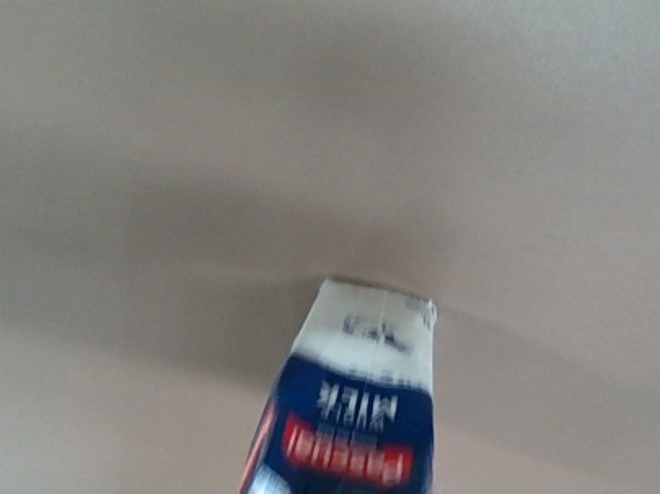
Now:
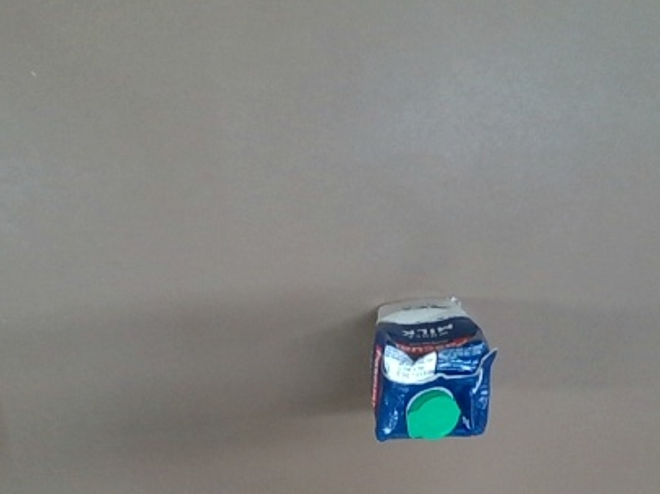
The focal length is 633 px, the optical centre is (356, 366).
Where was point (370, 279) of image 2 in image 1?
[324, 236]
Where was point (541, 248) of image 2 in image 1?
[577, 280]
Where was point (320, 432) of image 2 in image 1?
[204, 399]
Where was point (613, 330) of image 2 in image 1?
[622, 413]
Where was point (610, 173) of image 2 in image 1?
out of view
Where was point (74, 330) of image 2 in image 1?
out of view
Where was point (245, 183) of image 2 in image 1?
[172, 25]
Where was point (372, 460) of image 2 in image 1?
hidden
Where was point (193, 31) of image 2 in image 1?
out of view
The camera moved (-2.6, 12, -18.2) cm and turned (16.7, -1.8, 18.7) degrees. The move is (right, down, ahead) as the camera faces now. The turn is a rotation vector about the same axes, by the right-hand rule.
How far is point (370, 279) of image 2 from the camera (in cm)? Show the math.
In image 1: (324, 236)
Lens distortion: small
Without the rotation = (324, 236) rotated by (-16.7, 1.8, -18.7) degrees = (334, 433)
Disparity in y = 433 - 279 = 154 px
Pixels from centre = 433 - 366 = 67 px
Depth = (focal length × move down - pixels from centre × move ahead) / disparity = (633 × 12 - 67 × (-18.2)) / 154 = (7596 - (-1219.4)) / 154 = 8815.4 / 154 = 57.2 cm
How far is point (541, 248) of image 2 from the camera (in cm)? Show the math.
In image 1: (577, 280)
Lens distortion: small
Without the rotation = (577, 280) rotated by (-16.7, 1.8, -18.7) degrees = (587, 393)
Disparity in y = 393 - 248 = 145 px
Pixels from centre = 393 - 366 = 27 px
Depth = (focal length × move down - pixels from centre × move ahead) / disparity = (633 × 12 - 27 × (-18.2)) / 145 = (7596 - (-491.4)) / 145 = 8087.4 / 145 = 55.8 cm
